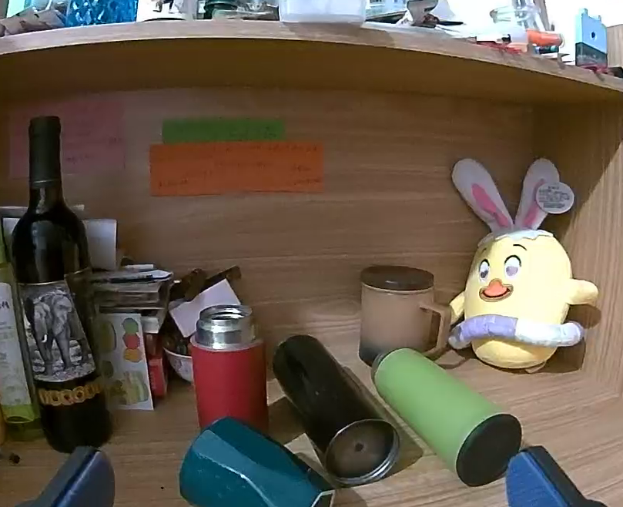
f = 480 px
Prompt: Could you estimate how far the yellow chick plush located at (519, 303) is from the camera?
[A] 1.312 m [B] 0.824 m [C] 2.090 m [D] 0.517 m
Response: [D]

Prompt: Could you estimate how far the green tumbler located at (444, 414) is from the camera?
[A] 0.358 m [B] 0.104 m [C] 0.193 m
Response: [A]

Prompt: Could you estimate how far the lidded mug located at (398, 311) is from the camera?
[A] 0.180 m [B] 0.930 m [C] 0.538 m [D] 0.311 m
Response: [C]

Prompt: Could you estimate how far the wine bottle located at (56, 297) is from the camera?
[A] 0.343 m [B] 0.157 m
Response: [A]

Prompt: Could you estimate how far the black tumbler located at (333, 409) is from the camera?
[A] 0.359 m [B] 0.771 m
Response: [A]

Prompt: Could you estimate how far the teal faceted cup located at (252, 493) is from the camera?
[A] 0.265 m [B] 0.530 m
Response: [A]

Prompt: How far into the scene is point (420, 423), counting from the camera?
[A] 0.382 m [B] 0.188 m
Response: [A]

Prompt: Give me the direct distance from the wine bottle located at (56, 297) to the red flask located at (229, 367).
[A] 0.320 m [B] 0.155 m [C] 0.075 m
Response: [B]

